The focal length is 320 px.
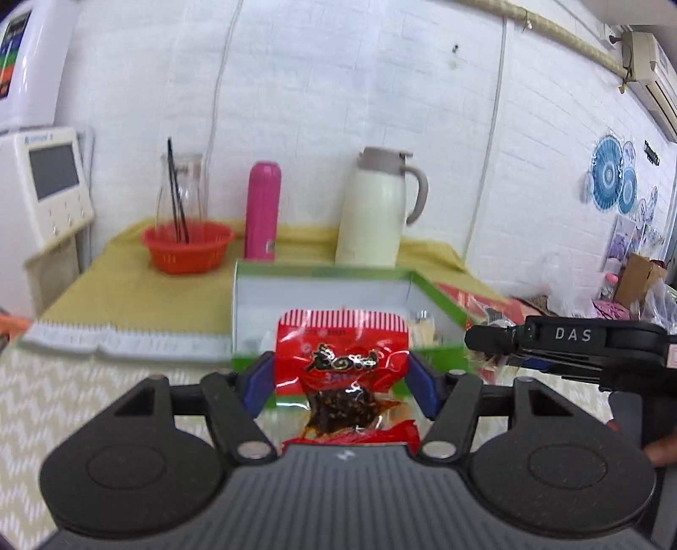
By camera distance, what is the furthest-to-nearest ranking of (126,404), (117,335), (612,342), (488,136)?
(488,136)
(117,335)
(612,342)
(126,404)

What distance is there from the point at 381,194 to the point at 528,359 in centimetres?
47.5

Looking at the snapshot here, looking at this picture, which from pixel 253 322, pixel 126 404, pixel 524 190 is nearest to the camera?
pixel 126 404

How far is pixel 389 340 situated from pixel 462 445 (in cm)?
8.4

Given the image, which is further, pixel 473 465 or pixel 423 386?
pixel 423 386

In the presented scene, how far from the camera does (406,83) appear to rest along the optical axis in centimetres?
60.2

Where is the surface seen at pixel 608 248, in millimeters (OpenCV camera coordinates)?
(1141, -145, 1035)

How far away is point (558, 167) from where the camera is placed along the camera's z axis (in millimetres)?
795

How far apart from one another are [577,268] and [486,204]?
0.60 meters

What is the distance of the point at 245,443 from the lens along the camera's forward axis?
0.06m

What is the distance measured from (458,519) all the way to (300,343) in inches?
4.41

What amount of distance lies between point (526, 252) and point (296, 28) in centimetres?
89.5

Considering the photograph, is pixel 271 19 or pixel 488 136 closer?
pixel 271 19

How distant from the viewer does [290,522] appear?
40mm

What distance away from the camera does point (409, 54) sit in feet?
1.88

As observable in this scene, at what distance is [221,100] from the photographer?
1.714 feet

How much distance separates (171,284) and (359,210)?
1.204 ft

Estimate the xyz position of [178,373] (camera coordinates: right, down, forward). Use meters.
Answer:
(-0.175, 0.095, 0.281)

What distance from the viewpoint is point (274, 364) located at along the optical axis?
5.35 inches

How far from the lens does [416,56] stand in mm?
578

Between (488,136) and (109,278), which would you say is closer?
(109,278)

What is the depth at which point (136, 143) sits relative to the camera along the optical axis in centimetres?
49.9

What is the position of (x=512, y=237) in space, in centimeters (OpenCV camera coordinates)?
(48.7, -12.9, 84.9)
